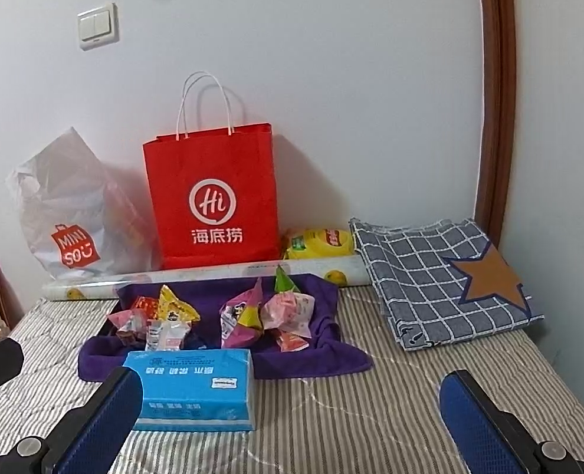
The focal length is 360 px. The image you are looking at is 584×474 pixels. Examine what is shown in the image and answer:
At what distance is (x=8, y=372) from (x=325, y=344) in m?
0.365

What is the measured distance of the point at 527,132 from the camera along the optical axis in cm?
58.4

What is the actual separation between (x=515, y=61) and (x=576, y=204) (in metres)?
0.319

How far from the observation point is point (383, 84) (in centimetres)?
65.3

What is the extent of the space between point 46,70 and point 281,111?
20.67 inches

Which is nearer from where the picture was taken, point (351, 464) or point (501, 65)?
point (351, 464)

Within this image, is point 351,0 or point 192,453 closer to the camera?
point 192,453

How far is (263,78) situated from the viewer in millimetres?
643

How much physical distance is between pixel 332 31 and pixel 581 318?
66.9cm

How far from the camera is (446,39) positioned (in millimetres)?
611

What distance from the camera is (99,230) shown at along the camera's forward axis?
0.598 metres

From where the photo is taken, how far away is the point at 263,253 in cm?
66.4

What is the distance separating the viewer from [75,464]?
60 millimetres

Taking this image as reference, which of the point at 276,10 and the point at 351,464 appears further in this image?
the point at 276,10

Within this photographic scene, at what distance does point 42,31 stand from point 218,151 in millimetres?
517

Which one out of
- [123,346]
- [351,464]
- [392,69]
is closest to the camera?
[351,464]

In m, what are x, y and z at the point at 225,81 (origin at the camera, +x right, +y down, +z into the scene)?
(-0.126, -0.298, 0.642)

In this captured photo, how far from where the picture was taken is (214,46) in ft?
2.005

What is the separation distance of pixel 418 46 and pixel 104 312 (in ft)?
2.566

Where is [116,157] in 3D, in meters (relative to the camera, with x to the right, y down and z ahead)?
(-0.366, -0.173, 0.688)

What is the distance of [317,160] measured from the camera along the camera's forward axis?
0.716 meters

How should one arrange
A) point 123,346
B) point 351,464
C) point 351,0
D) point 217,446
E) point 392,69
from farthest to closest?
point 392,69 → point 351,0 → point 123,346 → point 217,446 → point 351,464

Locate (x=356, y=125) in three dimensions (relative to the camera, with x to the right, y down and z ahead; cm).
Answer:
(12.7, -22.2, 68.8)
